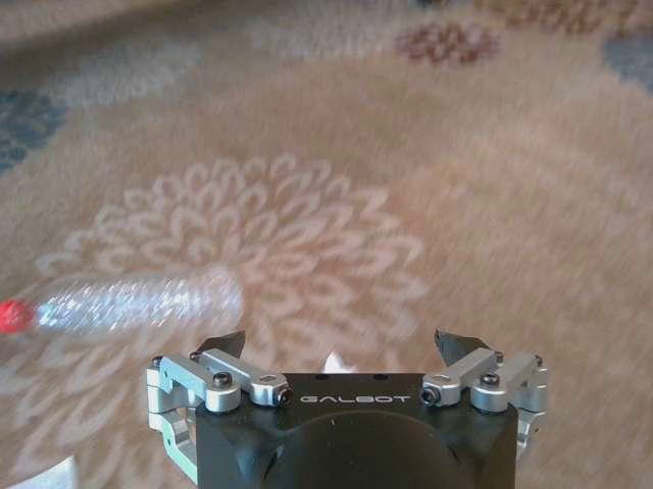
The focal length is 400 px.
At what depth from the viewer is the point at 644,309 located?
36.7 centimetres

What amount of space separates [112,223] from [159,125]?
240mm

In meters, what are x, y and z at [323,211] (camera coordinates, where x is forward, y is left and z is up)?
(0.496, -0.004, 0.044)

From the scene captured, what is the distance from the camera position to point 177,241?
1.589 feet

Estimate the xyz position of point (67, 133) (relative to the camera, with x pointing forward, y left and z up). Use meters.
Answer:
(0.688, 0.440, 0.197)

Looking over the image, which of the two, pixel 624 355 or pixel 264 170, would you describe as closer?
pixel 624 355

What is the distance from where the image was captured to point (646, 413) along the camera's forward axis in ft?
1.01

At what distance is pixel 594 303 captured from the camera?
376 mm

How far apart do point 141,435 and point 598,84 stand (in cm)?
79.9

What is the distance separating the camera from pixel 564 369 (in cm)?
33.7

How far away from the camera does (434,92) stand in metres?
0.67

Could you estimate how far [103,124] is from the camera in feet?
2.30

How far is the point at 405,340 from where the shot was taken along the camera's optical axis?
1.209 feet

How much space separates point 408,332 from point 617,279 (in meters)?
0.22

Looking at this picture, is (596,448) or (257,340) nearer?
(596,448)

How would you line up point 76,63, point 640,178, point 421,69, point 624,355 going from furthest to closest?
point 76,63, point 421,69, point 640,178, point 624,355

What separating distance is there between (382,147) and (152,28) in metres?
0.81
